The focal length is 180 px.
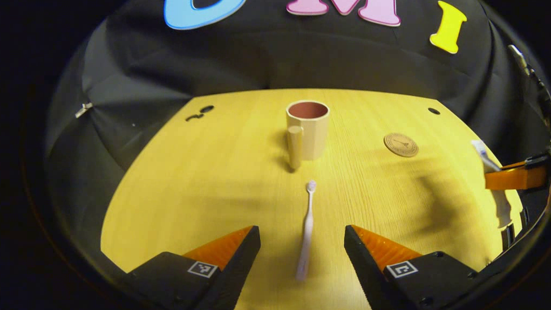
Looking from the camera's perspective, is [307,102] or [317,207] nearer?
[317,207]

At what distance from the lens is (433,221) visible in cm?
17.2

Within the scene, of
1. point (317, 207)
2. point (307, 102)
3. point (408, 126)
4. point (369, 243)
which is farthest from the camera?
point (408, 126)

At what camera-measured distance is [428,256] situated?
0.171ft

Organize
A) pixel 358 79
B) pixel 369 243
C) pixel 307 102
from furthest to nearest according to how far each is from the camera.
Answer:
pixel 358 79
pixel 307 102
pixel 369 243

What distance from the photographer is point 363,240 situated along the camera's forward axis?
10.3 centimetres

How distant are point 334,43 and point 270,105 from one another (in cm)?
31.1

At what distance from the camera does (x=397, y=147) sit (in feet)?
1.04

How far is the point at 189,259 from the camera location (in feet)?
0.25

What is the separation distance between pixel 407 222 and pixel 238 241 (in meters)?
0.24

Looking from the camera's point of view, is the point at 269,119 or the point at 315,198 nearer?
the point at 315,198

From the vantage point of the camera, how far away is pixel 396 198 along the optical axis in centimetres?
22.8

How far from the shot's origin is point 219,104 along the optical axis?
1.886ft

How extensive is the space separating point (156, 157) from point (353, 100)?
62.9 centimetres

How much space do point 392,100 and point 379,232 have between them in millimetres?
563

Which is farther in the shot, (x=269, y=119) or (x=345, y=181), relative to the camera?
(x=269, y=119)

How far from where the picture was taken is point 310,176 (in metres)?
0.29

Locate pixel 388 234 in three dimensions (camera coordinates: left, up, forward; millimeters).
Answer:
(-157, -134, 184)

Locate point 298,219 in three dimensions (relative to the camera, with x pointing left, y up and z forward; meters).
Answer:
(-0.031, -0.106, 0.233)

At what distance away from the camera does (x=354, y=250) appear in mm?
101

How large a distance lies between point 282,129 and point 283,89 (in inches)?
11.51

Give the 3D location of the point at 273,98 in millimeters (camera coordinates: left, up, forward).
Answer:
(10, 215, 559)

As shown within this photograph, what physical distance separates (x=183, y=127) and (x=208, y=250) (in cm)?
48.5
